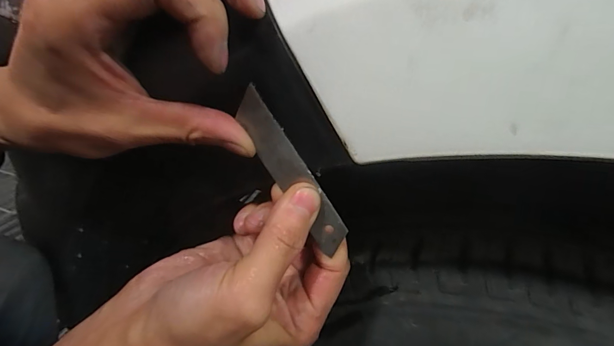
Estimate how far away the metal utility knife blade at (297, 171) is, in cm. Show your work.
Opposite edges: (241, 99), (338, 247)
Real size: about 8.6 cm
Size in pixels = sqrt((338 - 241)^2 + (247 - 99)^2) = 177 px
Focal length: about 360 px
Distance = focal length * real size / size in pixels = 360 * 8.6 / 177 = 17.5 cm
